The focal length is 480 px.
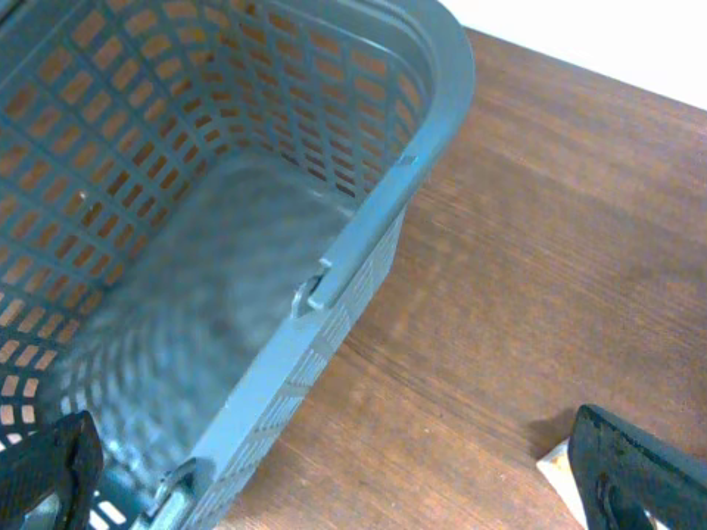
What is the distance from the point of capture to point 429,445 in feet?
1.466

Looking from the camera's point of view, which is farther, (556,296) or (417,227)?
(417,227)

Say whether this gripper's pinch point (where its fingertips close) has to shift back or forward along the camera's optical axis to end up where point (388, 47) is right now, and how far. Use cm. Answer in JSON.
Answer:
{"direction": "forward", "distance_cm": 18.6}

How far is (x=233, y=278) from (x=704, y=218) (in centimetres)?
48.0

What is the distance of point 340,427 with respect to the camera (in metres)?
0.461

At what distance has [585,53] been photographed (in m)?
0.549

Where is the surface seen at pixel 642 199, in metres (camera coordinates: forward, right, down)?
(0.501, 0.299, -0.068)

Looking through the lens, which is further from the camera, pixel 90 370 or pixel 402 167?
pixel 90 370

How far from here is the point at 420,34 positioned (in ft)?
0.830

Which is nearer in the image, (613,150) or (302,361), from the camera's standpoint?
(302,361)

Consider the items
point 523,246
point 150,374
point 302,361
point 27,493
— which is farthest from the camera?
point 523,246

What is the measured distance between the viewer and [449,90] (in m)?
0.235

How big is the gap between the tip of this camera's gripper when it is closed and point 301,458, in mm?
394

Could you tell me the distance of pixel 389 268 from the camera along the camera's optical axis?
49.7cm

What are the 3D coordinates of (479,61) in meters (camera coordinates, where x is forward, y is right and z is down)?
(0.582, 0.152, -0.247)

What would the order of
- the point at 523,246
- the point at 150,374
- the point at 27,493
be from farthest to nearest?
the point at 523,246, the point at 150,374, the point at 27,493

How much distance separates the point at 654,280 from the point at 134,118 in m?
0.510

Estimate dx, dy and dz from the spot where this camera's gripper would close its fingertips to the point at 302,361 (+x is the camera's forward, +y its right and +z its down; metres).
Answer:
(0.120, -0.019, 0.009)

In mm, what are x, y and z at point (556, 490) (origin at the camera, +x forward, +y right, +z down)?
(423, 178, 199)

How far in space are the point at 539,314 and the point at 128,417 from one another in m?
0.412

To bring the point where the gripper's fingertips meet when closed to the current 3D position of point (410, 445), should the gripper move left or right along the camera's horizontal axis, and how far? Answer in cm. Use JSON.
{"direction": "right", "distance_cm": 5.7}

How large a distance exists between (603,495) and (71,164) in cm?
42.4

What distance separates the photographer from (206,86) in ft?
1.445

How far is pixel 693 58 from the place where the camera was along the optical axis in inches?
19.15

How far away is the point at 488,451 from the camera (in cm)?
44.0

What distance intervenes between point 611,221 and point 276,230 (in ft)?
1.138

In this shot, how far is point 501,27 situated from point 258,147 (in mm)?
328
